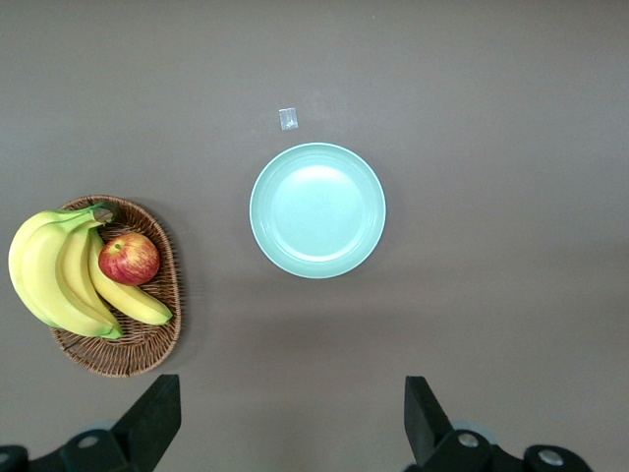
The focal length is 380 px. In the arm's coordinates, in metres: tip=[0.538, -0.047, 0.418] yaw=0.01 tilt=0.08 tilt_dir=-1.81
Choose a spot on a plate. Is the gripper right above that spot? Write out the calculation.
Plate: pixel (317, 206)
Going straight down, the gripper lands at: (316, 236)
Error right in the picture ≈ 0.003 m
Error up in the picture ≈ 0.044 m
Picture right, in the arm's axes = (cos(yaw), sin(yaw)) = (cos(0.01), sin(0.01)) = (1.000, 0.010)
Picture up, in the arm's axes = (-sin(yaw), cos(yaw)) = (-0.010, 1.000)
Move = error right × picture right + error up × picture up = 0.003 × (1.000, 0.010) + 0.044 × (-0.010, 1.000) = (0.003, 0.044) m
Goal = tip + move = (0.538, -0.047) + (0.003, 0.044) = (0.541, -0.003) m
Length of the move = √(0.003² + 0.044²) = 0.044 m
Lined up (within 0.02 m)? 0.044 ≥ 0.02, so no
